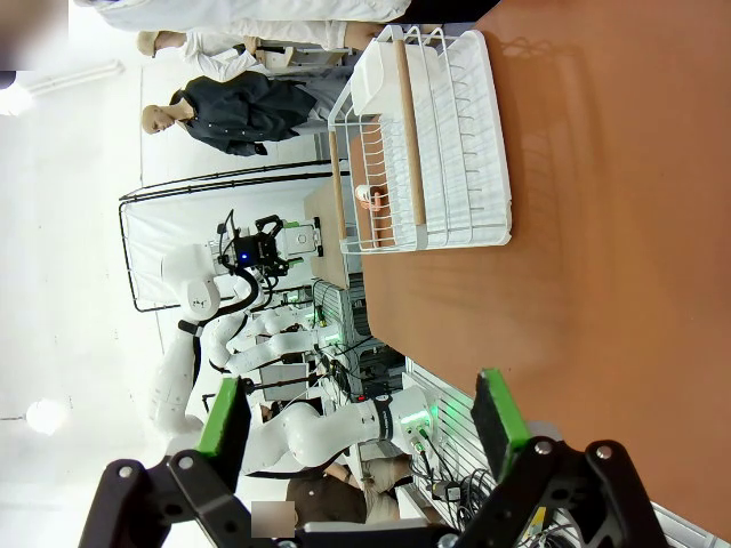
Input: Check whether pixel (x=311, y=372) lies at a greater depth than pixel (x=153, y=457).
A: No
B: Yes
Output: A
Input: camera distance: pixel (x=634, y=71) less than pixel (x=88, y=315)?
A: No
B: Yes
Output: B
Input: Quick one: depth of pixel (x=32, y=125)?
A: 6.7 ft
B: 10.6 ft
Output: B
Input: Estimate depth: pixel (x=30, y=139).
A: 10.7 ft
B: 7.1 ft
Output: A
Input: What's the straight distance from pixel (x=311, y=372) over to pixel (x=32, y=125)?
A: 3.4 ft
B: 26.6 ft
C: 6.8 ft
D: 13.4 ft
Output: D
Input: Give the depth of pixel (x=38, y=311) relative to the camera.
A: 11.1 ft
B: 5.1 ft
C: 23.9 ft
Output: A
